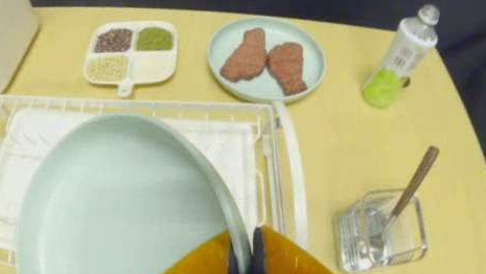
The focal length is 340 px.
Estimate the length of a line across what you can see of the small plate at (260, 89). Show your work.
True size ≈ 20.4 cm
Edge pixels: (208, 59), (325, 59)
Size in pixels = 325 − 208 = 117 px
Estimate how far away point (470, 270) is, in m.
0.365
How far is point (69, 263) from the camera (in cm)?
18.4
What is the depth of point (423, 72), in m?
0.626
